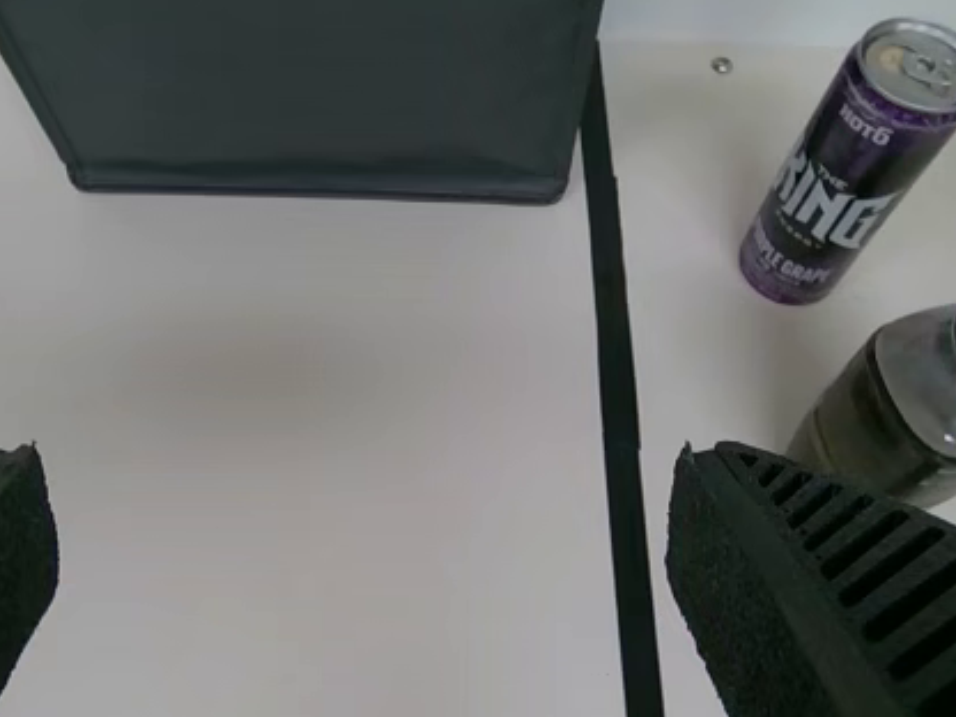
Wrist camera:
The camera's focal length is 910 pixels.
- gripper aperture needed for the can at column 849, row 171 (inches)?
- 2.2 in
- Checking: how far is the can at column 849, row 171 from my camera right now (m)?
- 0.412 m
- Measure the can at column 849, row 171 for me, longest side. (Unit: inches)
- 6.1 in
